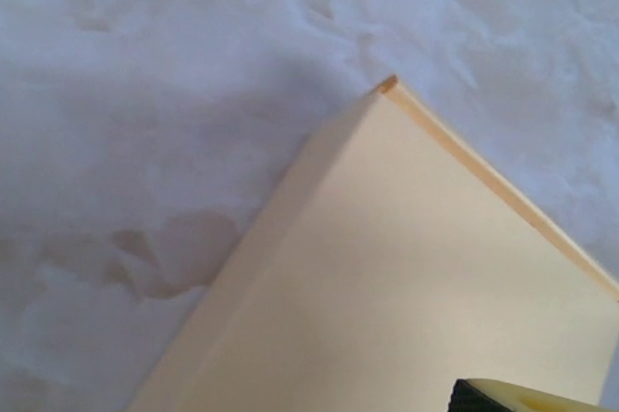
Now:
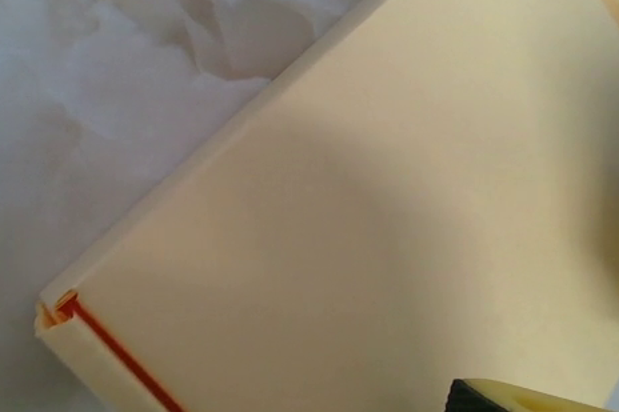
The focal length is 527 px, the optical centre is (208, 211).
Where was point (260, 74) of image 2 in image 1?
[196, 283]
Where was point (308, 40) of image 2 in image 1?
[234, 238]
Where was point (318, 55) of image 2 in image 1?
[228, 316]
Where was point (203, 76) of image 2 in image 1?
[145, 302]
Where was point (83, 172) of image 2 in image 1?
out of view
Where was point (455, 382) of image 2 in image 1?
on the gripper
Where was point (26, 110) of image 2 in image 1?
out of view
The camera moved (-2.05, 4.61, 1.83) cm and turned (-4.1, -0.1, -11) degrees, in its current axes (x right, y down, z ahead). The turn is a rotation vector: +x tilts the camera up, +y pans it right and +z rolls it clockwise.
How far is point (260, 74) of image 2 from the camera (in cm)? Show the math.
In image 1: (196, 283)
Lens distortion: small
With the camera's turn undone = (196, 283) rotated by (4.1, 0.1, 11) degrees = (187, 242)
Shift in y = 242 − 74 = 168 px
Pixels from centre = 242 − 211 = 31 px
Depth = (focal length × move down − pixels from centre × move ahead) / shift = (527 × 4.61 − 31 × 1.83) / 168 = (2429.47 − 56.73) / 168 = 2372.74 / 168 = 14.1 cm
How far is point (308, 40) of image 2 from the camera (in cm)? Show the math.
In image 1: (234, 238)
Lens distortion: small
With the camera's turn undone = (234, 238) rotated by (4.1, 0.1, 11) degrees = (233, 205)
Shift in y = 205 − 40 = 165 px
Pixels from centre = 205 − 211 = -6 px
Depth = (focal length × move down − pixels from centre × move ahead) / shift = (527 × 4.61 − (-6) × 1.83) / 165 = (2429.47 − (-10.98)) / 165 = 2440.45 / 165 = 14.8 cm
